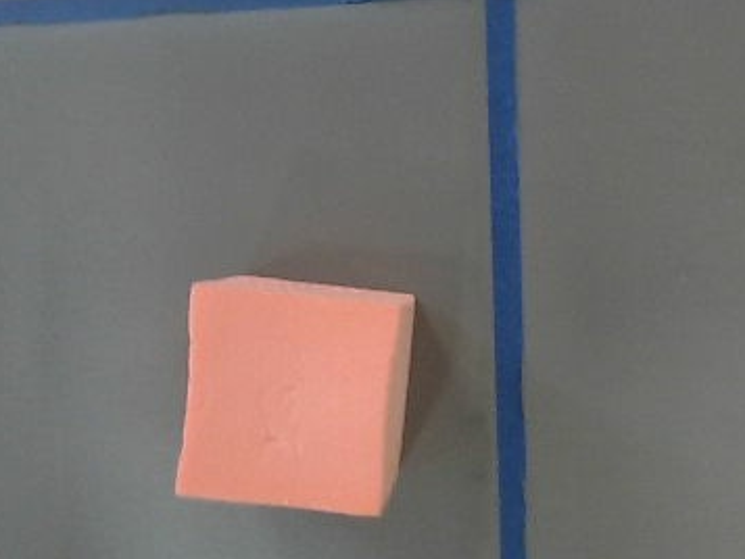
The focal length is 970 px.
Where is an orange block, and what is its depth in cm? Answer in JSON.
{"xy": [299, 363], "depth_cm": 26.9}
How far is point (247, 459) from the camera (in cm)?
27.2
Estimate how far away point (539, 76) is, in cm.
31.6
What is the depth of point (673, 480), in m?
0.327
